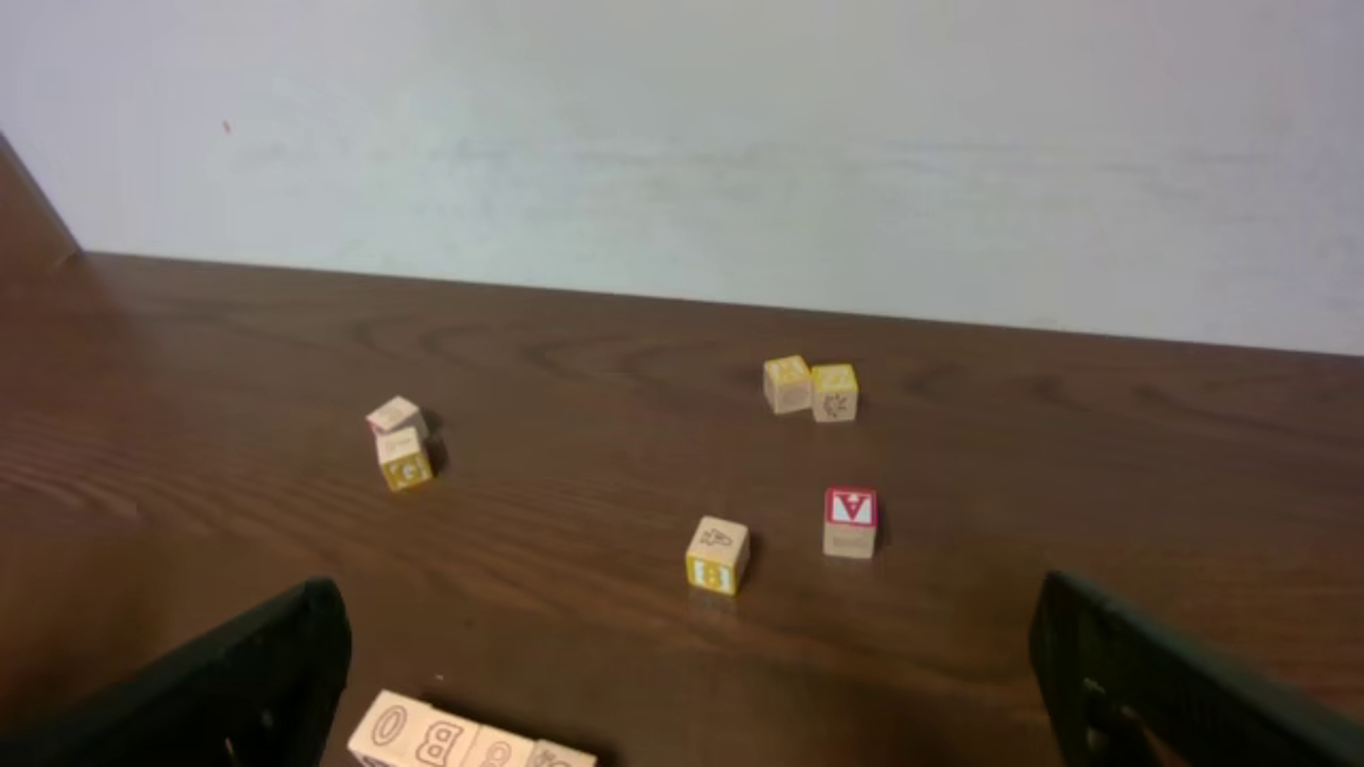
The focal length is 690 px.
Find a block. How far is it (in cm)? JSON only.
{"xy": [717, 552], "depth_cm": 40.1}
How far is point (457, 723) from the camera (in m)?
0.336
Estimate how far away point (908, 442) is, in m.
0.495
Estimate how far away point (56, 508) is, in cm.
52.6
